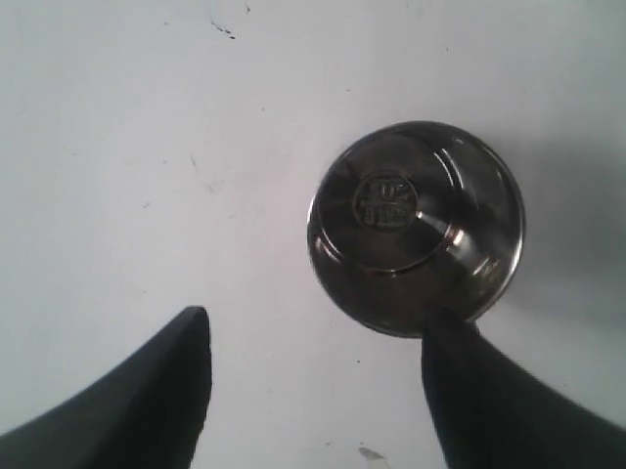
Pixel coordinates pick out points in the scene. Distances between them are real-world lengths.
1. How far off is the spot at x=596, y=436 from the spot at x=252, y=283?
~21.7 cm
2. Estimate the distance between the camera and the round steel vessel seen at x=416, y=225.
~25.2 cm
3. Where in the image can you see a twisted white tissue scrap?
not found
